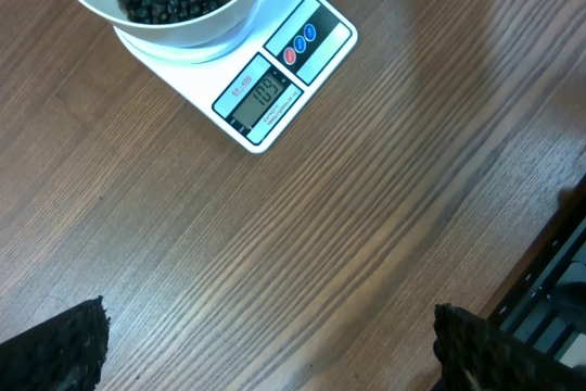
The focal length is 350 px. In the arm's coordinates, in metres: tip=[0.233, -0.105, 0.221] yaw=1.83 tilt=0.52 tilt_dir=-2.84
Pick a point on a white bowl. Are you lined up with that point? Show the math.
White bowl: at (185, 34)
Spot straight below the gripper: (284, 249)
Gap right in the image ≈ -0.072 m
Gap up in the image ≈ 0.161 m
Image right, in the arm's axes = (cos(yaw), sin(yaw)) = (cos(1.83), sin(1.83)) = (-0.256, 0.967)
Image up, in the arm's axes = (-sin(yaw), cos(yaw)) = (-0.967, -0.256)
Move = gap right × image right + gap up × image up = -0.072 × (-0.256, 0.967) + 0.161 × (-0.967, -0.256) = (-0.137, -0.111) m
New position = tip + move = (0.233, -0.105) + (-0.137, -0.111) = (0.096, -0.216) m
Distance to move = √((-0.137)² + (-0.111)²) = 0.176 m
Lined up (within 0.02 m)? 0.176 ≥ 0.02, so no
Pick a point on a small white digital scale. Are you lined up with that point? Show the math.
Small white digital scale: at (250, 76)
Spot straight below the gripper: (284, 249)
Gap right in the image ≈ -0.031 m
Gap up in the image ≈ 0.155 m
Image right, in the arm's axes = (cos(yaw), sin(yaw)) = (cos(1.83), sin(1.83)) = (-0.256, 0.967)
Image up, in the arm's axes = (-sin(yaw), cos(yaw)) = (-0.967, -0.256)
Move = gap right × image right + gap up × image up = -0.031 × (-0.256, 0.967) + 0.155 × (-0.967, -0.256) = (-0.142, -0.070) m
New position = tip + move = (0.233, -0.105) + (-0.142, -0.070) = (0.091, -0.175) m
Distance to move = √((-0.142)² + (-0.070)²) = 0.158 m
Lined up (within 0.02 m)? 0.158 ≥ 0.02, so no
